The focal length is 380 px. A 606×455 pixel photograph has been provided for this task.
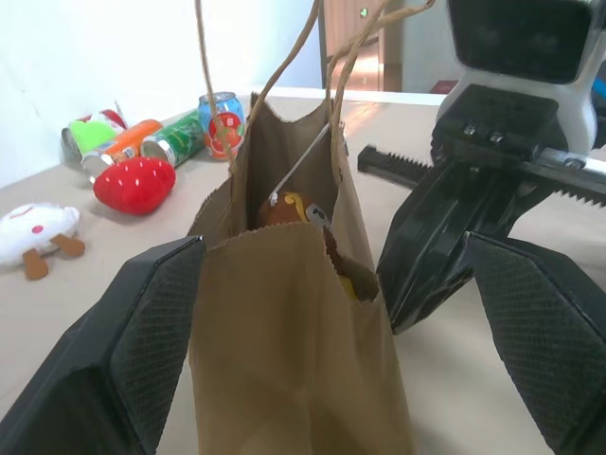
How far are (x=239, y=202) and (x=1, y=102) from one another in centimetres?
59.7

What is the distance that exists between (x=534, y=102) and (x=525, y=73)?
1.2 cm

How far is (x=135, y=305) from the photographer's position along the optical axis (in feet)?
0.21

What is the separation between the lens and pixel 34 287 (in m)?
0.35

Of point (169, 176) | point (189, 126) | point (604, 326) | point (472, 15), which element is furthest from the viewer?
point (189, 126)

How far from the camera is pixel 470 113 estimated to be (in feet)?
0.48

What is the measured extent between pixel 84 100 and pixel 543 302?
2.481 ft

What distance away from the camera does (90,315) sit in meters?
0.06

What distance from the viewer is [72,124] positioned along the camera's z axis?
1.907 ft

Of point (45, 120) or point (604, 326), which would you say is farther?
point (45, 120)

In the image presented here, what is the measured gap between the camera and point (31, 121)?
0.58m

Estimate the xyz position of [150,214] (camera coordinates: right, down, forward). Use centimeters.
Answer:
(-18.5, -1.7, 45.0)

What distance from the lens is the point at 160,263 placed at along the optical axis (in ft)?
0.25

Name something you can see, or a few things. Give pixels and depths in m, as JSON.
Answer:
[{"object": "cans", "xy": [179, 137], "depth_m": 0.552}]

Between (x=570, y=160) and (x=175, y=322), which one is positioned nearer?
(x=175, y=322)

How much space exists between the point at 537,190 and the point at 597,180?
19mm

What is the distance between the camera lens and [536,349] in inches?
2.86

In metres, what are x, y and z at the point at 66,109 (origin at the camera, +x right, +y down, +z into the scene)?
(-0.399, -0.201, 0.624)
